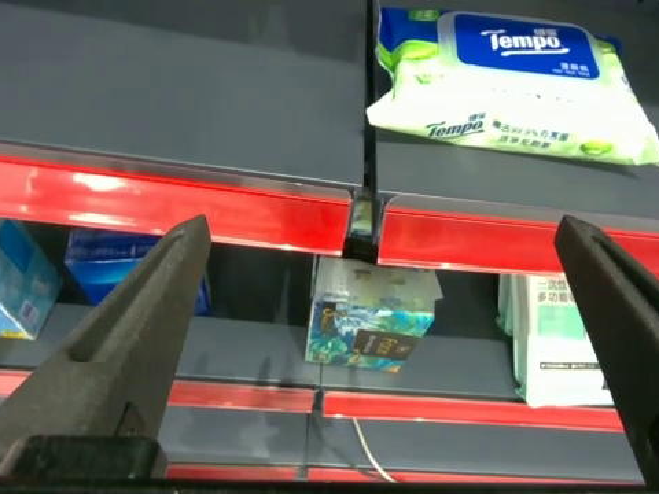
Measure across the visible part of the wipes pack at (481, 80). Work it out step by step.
Real span ≈ 16.4 cm
Endpoints: (385, 69), (635, 98)
Span in pixels = sqrt((635 - 385)^2 + (98 - 69)^2) = 252 px
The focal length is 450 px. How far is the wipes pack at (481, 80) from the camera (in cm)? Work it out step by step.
Distance = focal length * real span / span in pixels = 450 * 16.4 / 252 = 29.3 cm
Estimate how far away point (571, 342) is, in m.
0.61
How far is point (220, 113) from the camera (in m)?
0.29
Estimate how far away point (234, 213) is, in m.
0.28
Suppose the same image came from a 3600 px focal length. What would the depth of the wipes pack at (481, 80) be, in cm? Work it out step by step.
Distance = focal length * real span / span in pixels = 3600 * 16.4 / 252 = 234.3 cm
